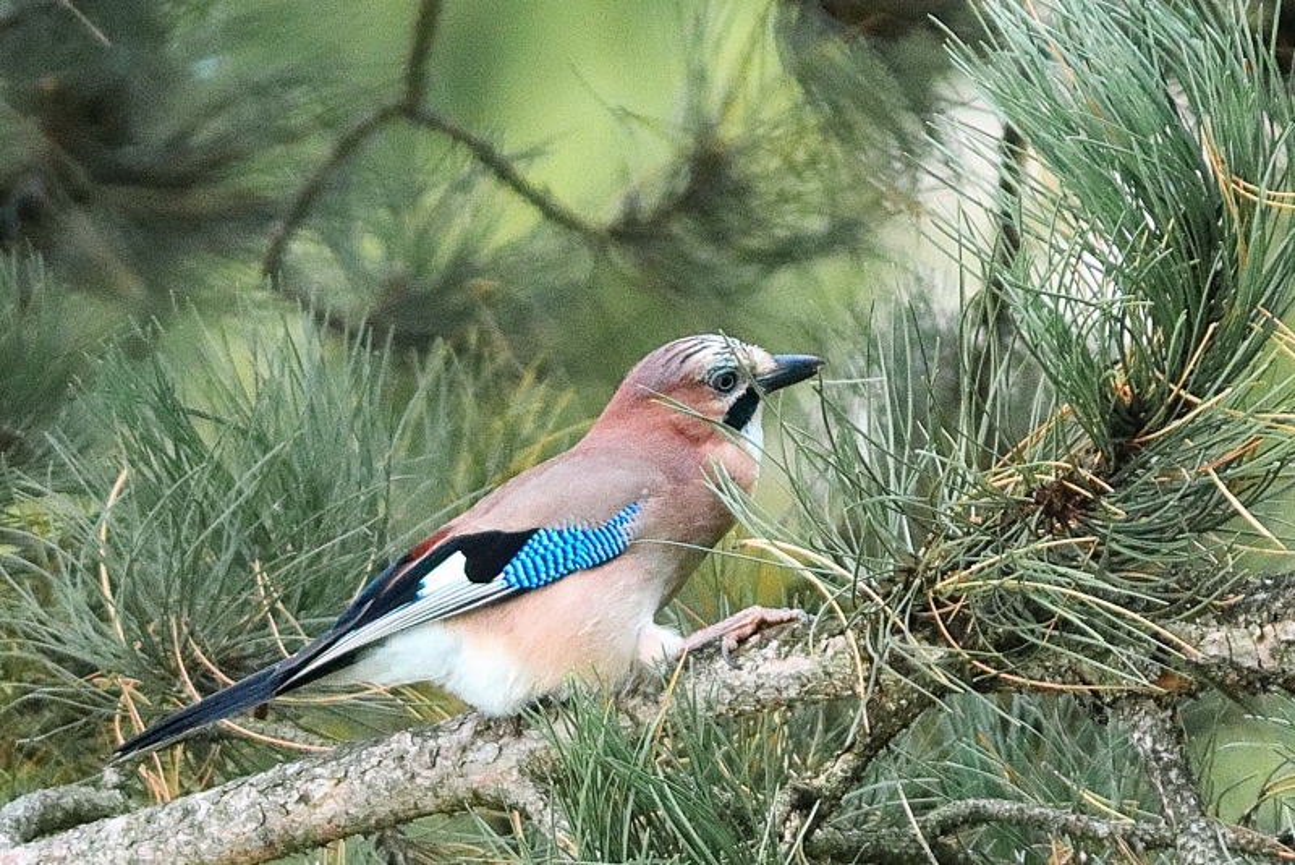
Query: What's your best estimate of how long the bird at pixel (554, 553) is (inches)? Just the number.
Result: 13.0
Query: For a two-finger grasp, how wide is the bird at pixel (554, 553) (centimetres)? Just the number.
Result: 9.3
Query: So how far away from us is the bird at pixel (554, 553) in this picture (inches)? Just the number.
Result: 41.1
